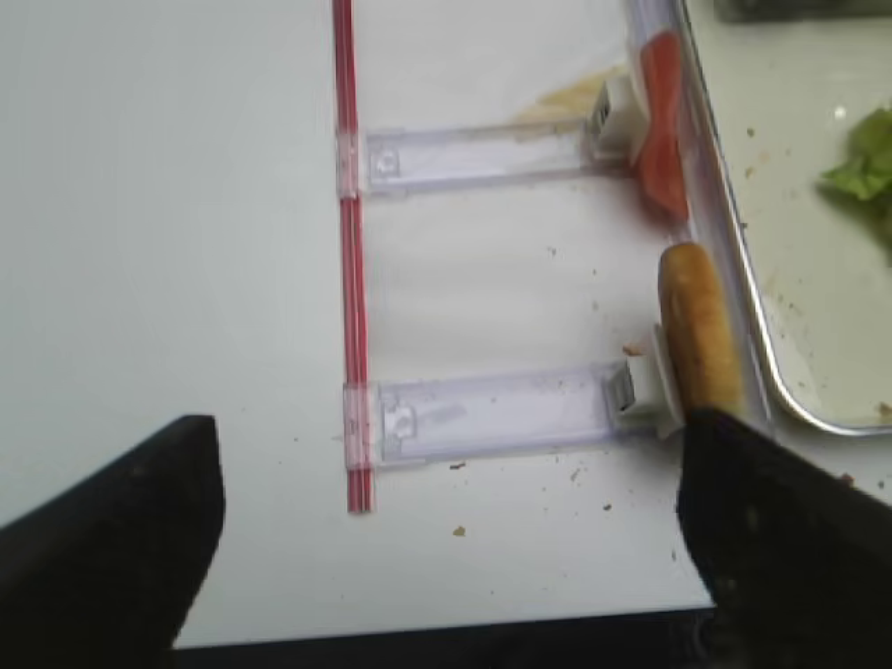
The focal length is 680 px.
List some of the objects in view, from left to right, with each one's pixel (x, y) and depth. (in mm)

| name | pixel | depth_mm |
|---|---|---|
| red striped strip | [360, 482] | 306 |
| red pepper slice | [658, 169] | 323 |
| white metal tray | [782, 99] | 367 |

